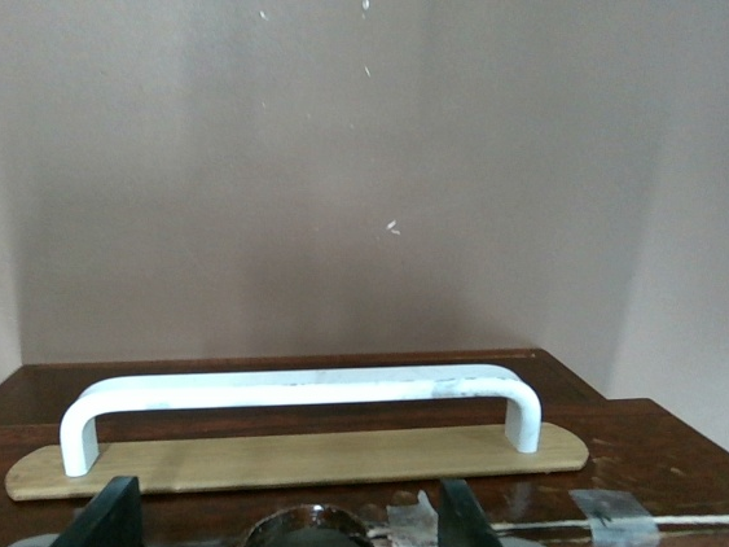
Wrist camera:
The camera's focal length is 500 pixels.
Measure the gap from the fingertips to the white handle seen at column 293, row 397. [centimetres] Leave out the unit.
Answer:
3.6
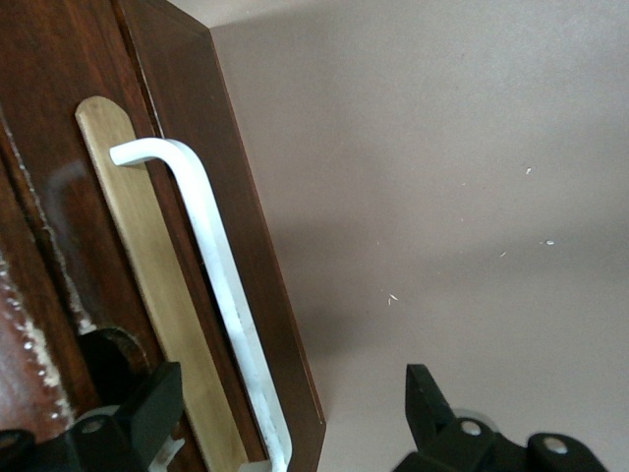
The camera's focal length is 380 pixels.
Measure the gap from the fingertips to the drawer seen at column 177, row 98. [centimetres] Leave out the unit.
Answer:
16.5
